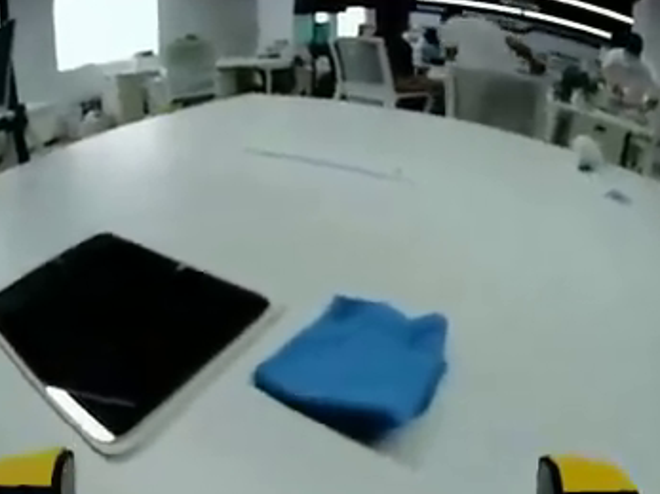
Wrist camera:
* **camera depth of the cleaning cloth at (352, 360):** 9.0 inches
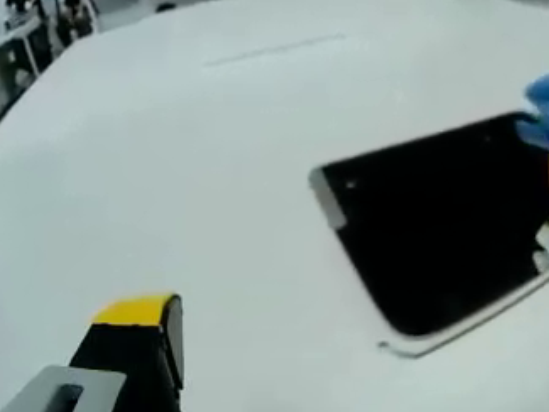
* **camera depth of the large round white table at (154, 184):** 12.4 inches
